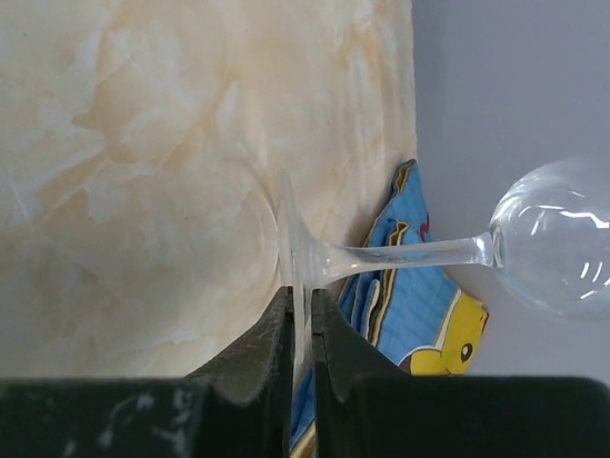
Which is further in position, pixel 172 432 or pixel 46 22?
pixel 46 22

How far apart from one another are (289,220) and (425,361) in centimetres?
20.7

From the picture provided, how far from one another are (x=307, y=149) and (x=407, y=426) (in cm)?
17.5

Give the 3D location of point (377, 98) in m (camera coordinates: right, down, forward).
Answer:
(0.042, -0.075, 0.250)

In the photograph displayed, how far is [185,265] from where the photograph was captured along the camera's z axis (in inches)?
5.83

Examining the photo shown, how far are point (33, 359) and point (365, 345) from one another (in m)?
0.084

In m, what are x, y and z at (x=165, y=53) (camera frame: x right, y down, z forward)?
(-0.042, -0.053, 0.132)

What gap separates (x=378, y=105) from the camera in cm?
25.1

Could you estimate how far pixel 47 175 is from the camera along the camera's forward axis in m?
0.109

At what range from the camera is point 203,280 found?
0.156 m

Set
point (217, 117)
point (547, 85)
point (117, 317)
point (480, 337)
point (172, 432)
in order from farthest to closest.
point (480, 337), point (547, 85), point (217, 117), point (117, 317), point (172, 432)

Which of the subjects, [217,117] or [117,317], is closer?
[117,317]

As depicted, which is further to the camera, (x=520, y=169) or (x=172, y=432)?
(x=520, y=169)

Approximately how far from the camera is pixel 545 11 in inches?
10.95

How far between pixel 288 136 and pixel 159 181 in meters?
0.068

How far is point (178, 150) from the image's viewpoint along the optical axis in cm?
14.0

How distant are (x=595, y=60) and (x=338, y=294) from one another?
8.82 inches

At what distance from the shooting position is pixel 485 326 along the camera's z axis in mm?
403

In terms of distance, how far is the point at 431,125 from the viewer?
0.335m

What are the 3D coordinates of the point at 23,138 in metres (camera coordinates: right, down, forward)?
(-0.066, -0.021, 0.103)

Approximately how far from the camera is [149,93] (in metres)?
0.129

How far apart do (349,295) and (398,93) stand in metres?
0.132

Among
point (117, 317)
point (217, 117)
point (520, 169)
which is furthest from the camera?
point (520, 169)
